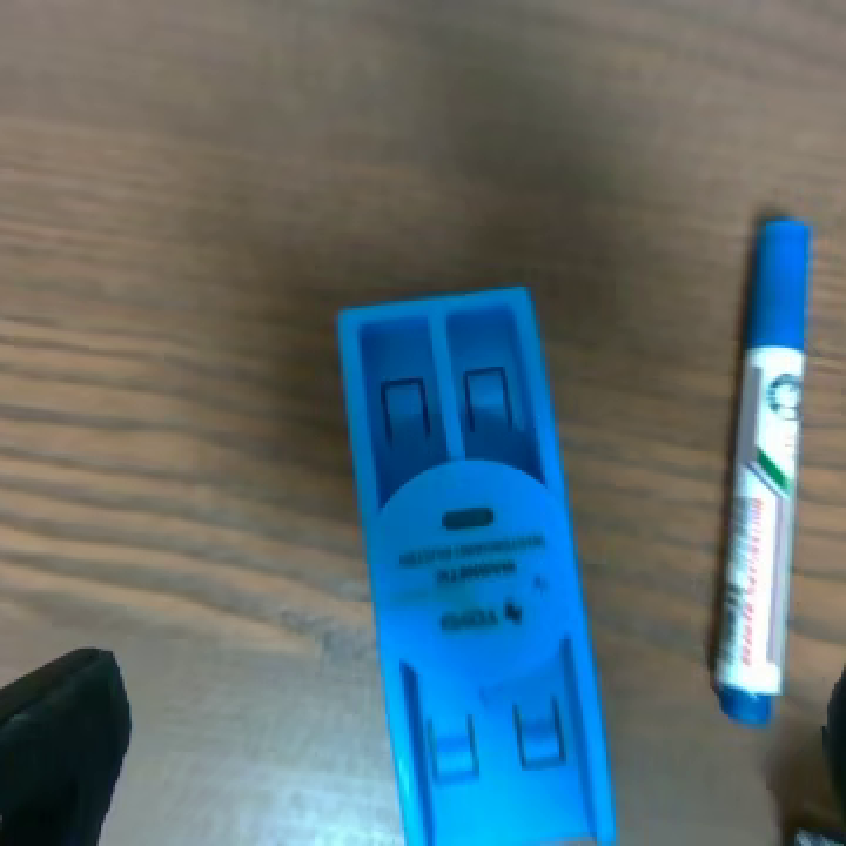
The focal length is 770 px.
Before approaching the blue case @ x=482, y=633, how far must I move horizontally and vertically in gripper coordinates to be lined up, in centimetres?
right: 0.4 and down: 5.4
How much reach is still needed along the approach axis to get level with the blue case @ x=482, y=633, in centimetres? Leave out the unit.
7.3
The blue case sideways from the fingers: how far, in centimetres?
right: 0.4
